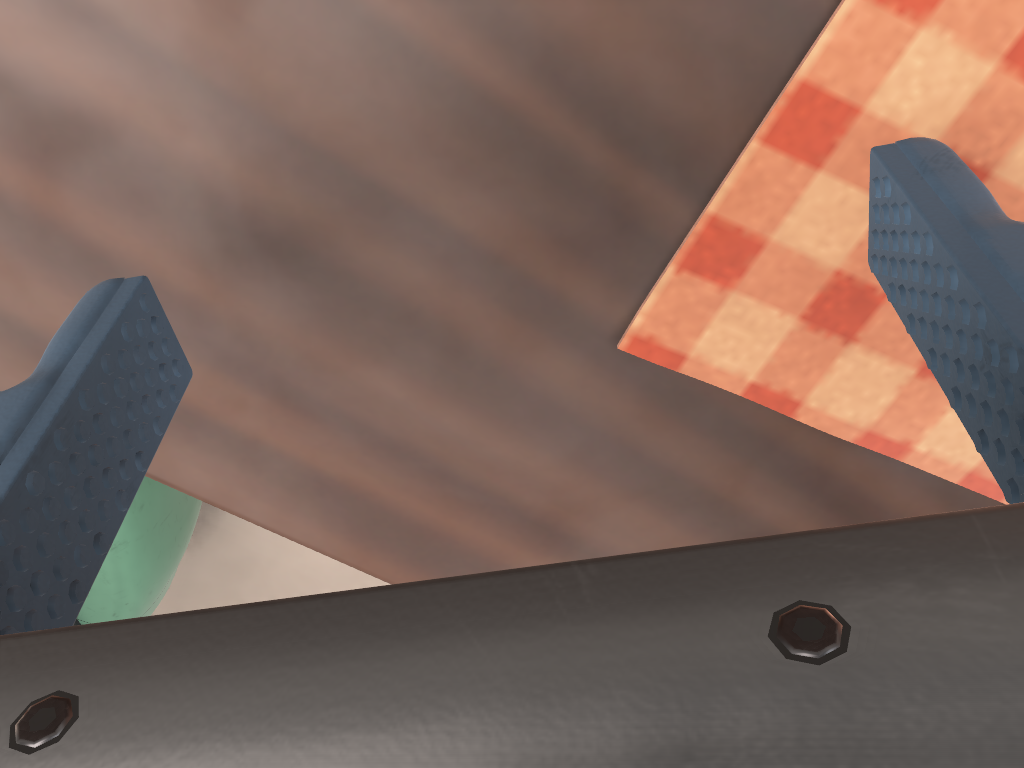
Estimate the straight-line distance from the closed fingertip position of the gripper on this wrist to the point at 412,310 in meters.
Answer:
0.04

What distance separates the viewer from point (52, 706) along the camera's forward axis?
0.215 ft

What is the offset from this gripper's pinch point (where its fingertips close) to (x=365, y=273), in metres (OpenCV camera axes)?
(-0.027, -0.003, 0.032)

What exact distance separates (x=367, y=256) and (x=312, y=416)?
0.04 meters

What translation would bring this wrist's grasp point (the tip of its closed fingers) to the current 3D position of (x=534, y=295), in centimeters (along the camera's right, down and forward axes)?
(0.6, 0.1, 3.5)

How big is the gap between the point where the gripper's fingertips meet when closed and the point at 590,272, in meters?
0.04

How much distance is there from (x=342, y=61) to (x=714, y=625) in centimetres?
12.8

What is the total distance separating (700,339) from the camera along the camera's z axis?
19.0cm

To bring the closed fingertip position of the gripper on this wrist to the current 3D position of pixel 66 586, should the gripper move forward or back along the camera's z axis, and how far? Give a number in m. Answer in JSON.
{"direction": "back", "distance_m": 0.032}

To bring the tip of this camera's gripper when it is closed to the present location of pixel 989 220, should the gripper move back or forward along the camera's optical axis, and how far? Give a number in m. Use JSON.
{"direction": "back", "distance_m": 0.036}

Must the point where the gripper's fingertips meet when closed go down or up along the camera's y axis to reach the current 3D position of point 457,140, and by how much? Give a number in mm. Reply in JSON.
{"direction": "up", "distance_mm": 24}

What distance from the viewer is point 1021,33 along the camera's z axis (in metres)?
0.15

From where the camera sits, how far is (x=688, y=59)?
15.9 centimetres

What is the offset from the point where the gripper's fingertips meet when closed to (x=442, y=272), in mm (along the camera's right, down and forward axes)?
(-12, -3, 32)

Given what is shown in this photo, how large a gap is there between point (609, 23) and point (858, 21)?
3.9cm

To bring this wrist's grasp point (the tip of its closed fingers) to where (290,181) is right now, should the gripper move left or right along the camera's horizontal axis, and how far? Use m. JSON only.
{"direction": "left", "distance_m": 0.038}

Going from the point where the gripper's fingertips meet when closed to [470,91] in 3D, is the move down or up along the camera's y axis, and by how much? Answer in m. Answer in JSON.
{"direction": "up", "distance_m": 0.031}

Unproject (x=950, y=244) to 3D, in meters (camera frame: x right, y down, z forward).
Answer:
(0.052, -0.016, 0.114)

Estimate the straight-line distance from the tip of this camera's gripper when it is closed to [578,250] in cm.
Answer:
3.3

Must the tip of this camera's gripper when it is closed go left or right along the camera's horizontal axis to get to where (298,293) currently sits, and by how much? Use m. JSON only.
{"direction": "left", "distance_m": 0.040}
